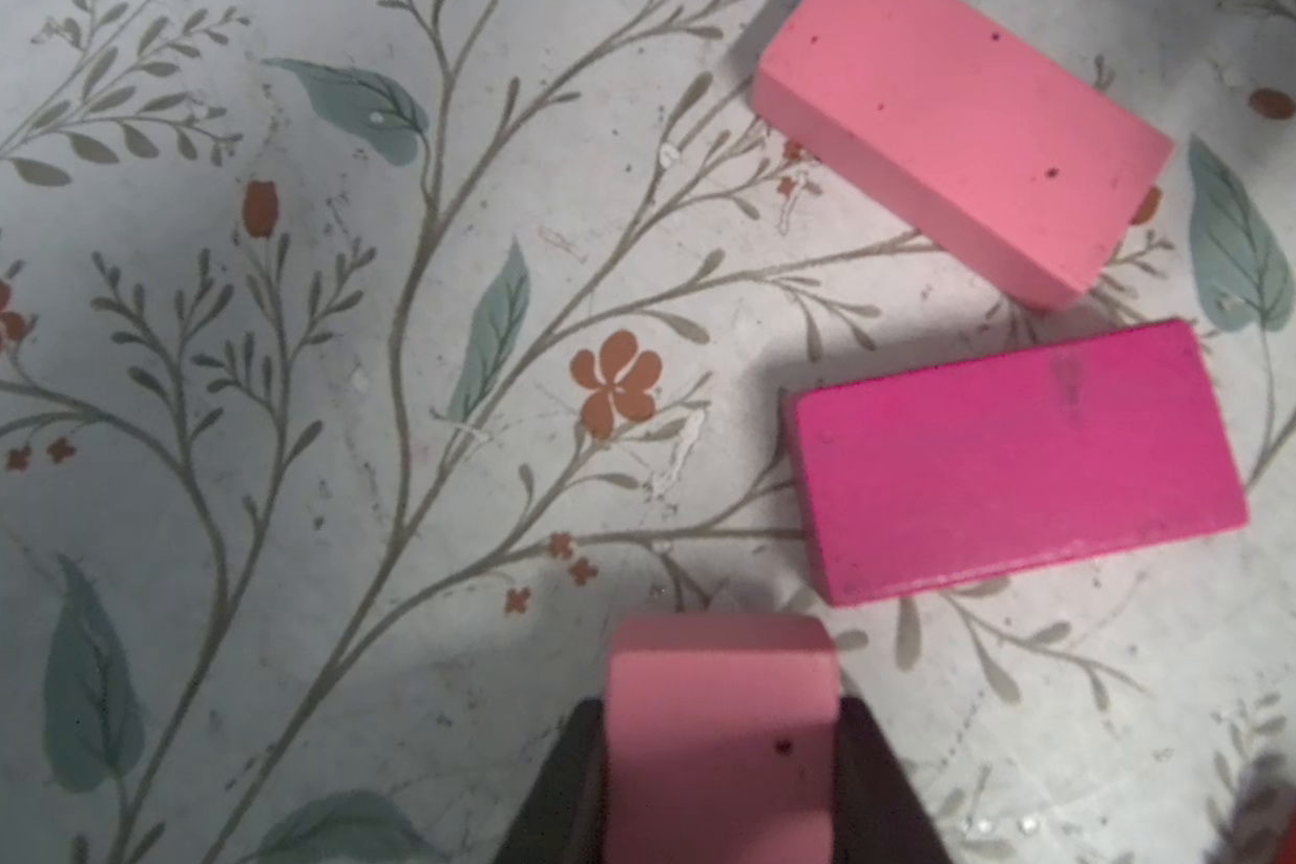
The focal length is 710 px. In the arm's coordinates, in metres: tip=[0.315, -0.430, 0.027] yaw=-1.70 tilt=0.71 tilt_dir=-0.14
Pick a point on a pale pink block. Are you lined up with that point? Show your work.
Pale pink block: at (720, 795)
Where the gripper would land if it went straight down: (712, 733)
Gap right in the image ≈ 0.001 m
Gap up in the image ≈ -0.003 m
Image right, in the arm's axes = (cos(yaw), sin(yaw)) = (cos(-1.70), sin(-1.70)) = (-0.129, -0.992)
Image up, in the arm's axes = (-sin(yaw), cos(yaw)) = (0.992, -0.129)
Move = gap right · image right + gap up · image up = 0.001 · (-0.129, -0.992) + (-0.003) · (0.992, -0.129) = (-0.003, -0.001) m
Target = tip + move = (0.315, -0.430) + (-0.003, -0.001) = (0.312, -0.431) m
Length of the move = √((-0.003)² + (-0.001)²) = 0.003 m
Lined up (within 0.02 m)? 0.003 < 0.02, so yes
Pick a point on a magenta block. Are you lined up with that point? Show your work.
Magenta block: at (1015, 459)
Where the gripper would land if it went straight down: (712, 733)
Gap right in the image ≈ 0.042 m
Gap up in the image ≈ 0.034 m
Image right, in the arm's axes = (cos(yaw), sin(yaw)) = (cos(-1.70), sin(-1.70)) = (-0.129, -0.992)
Image up, in the arm's axes = (-sin(yaw), cos(yaw)) = (0.992, -0.129)
Move = gap right · image right + gap up · image up = 0.042 · (-0.129, -0.992) + 0.034 · (0.992, -0.129) = (0.028, -0.046) m
Target = tip + move = (0.315, -0.430) + (0.028, -0.046) = (0.343, -0.476) m
Length of the move = √(0.028² + (-0.046)²) = 0.054 m
Lined up (within 0.02 m)? 0.054 ≥ 0.02, so no
